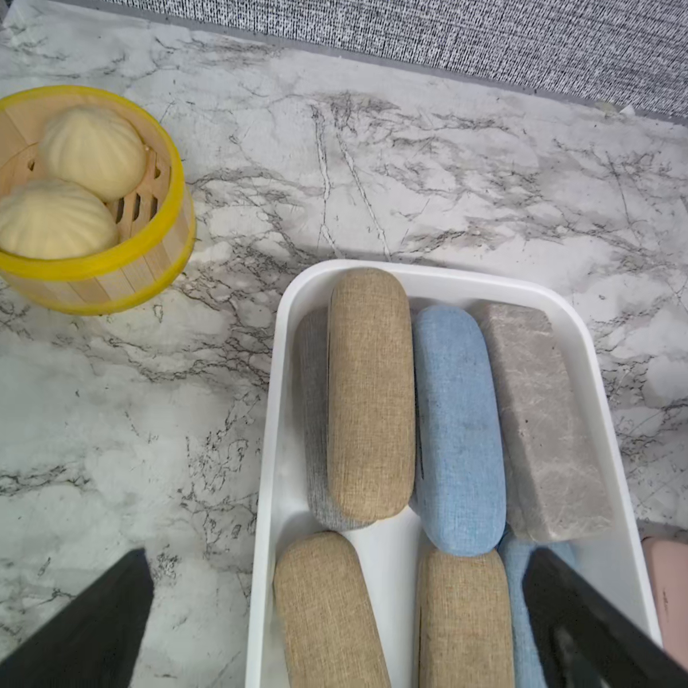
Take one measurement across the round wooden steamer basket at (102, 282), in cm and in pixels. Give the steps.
Physical size ~ 15.9 cm
Edge pixels: (2, 276), (148, 113)
Apparent size = sqrt((148 - 2)**2 + (276 - 113)**2) = 219 px
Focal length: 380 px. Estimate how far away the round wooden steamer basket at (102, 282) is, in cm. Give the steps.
Distance = focal length * physical size / apparent size = 380 * 15.9 / 219 = 27.6 cm
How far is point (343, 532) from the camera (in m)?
0.285
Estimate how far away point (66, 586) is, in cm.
25.3
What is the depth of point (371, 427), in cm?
24.3
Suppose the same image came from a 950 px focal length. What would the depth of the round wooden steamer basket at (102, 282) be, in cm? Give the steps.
Distance = focal length * physical size / apparent size = 950 * 15.9 / 219 = 69.0 cm
